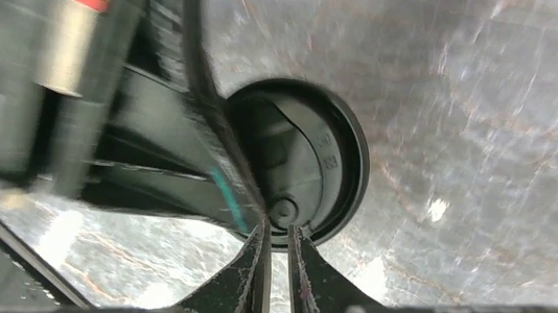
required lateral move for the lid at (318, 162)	Right
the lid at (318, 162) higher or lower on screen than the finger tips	Higher
